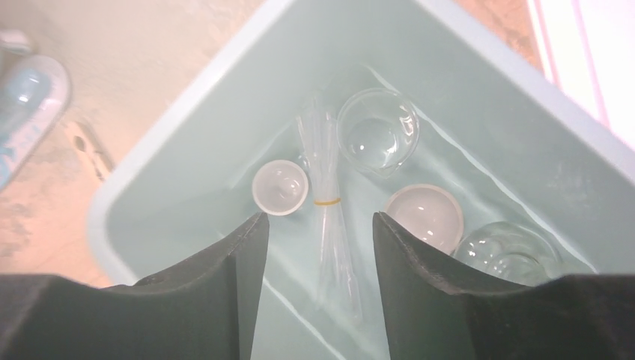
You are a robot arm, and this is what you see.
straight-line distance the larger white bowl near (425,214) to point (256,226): 0.185 m
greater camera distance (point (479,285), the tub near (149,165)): the tub near (149,165)
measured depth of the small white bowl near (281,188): 0.267 m
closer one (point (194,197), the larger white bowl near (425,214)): point (194,197)
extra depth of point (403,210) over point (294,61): 0.077 m
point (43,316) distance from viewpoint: 0.034 m
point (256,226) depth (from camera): 0.121 m
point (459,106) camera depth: 0.199 m
